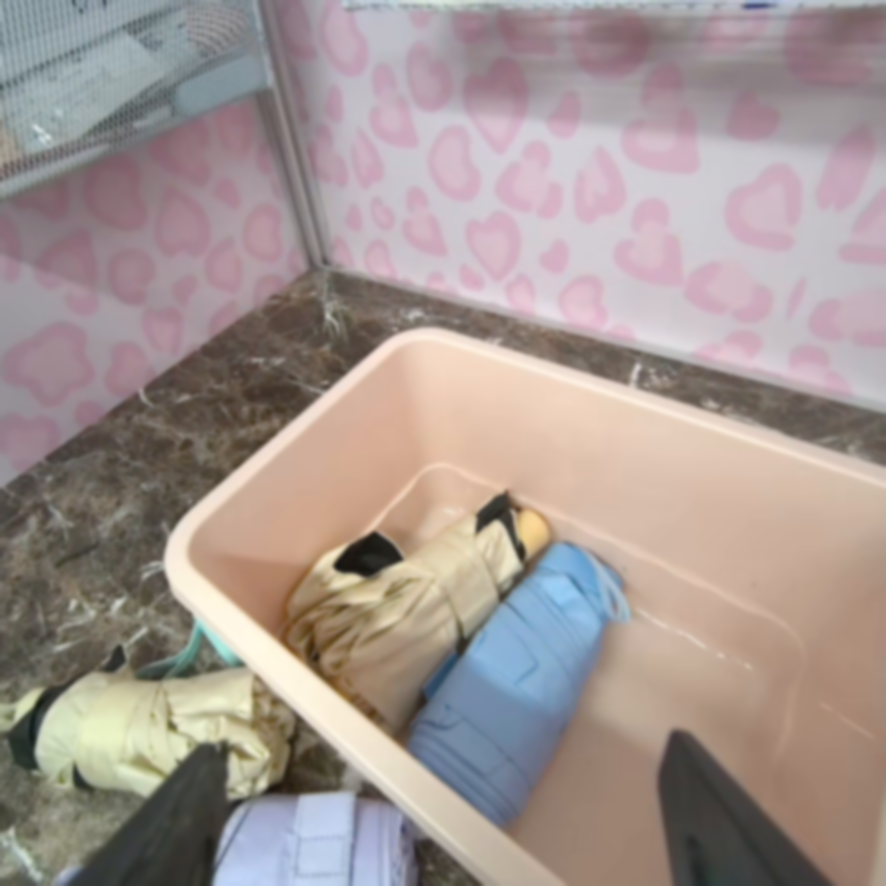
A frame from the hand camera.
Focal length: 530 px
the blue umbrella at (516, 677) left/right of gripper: Right.
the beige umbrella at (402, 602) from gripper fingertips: 202 mm.
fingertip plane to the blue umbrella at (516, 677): 150 mm.
